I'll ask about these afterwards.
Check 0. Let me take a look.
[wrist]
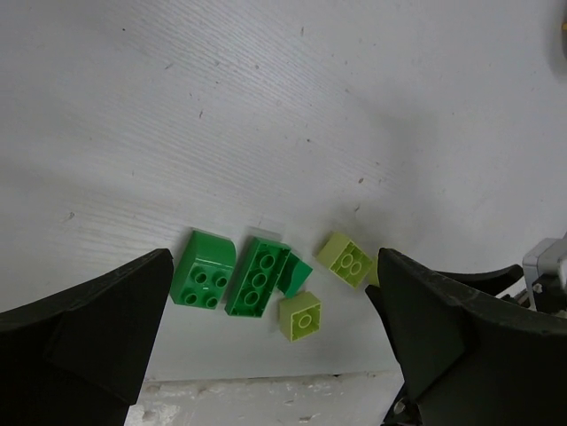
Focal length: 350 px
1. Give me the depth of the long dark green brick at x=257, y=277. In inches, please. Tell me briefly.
Roughly 10.7 inches from the viewpoint.
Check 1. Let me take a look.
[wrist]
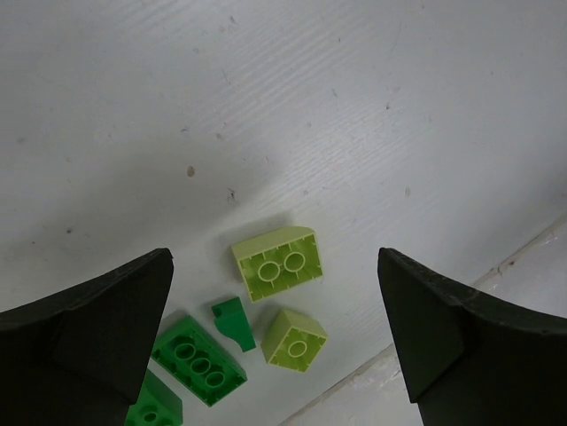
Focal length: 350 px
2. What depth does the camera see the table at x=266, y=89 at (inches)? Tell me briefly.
7.3 inches, roughly.
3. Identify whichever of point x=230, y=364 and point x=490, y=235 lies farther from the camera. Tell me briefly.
Point x=490, y=235 is more distant.
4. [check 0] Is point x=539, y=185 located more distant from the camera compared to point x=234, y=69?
Yes.
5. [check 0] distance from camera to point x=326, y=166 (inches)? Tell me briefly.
I'd say 11.0 inches.
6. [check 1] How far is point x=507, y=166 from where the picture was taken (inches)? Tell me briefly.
Around 10.1 inches.
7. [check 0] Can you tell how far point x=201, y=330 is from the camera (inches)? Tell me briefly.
10.7 inches, roughly.
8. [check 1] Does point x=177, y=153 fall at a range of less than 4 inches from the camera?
No.
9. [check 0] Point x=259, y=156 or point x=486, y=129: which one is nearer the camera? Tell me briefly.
It looks like point x=259, y=156 is nearer.
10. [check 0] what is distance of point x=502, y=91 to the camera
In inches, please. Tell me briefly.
Estimated at 14.7 inches.
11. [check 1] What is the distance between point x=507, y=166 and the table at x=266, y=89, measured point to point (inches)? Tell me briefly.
About 7.5 inches apart.
